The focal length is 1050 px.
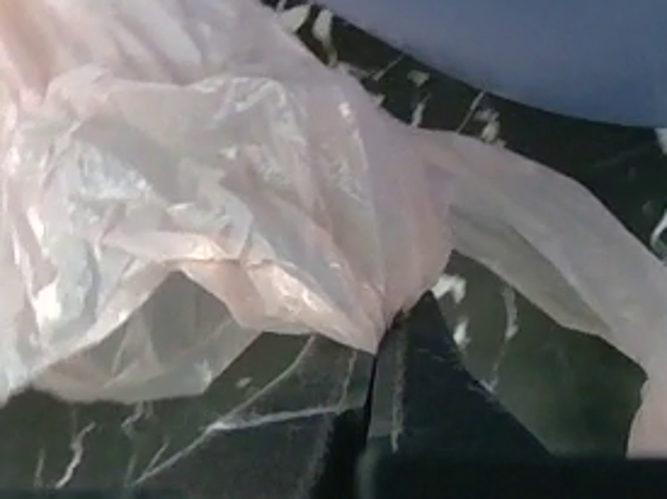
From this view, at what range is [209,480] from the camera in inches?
3.29

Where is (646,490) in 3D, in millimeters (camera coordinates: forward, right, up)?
(34, 10, -8)

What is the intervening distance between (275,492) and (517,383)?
18.3 centimetres

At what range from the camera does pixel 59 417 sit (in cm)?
30.6

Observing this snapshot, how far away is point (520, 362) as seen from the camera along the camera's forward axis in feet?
0.835

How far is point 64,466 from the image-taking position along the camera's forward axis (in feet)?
0.999

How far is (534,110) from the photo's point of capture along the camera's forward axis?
0.841 feet

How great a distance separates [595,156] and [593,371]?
52mm

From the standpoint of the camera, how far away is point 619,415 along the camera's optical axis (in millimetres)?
244

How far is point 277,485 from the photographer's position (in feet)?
0.263

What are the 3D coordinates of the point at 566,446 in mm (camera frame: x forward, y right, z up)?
(248, 56, -47)

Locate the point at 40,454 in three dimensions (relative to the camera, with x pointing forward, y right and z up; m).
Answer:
(0.308, -0.081, -0.057)

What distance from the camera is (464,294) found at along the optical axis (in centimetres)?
26.2

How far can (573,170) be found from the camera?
0.252m

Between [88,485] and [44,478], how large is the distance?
0.014 meters
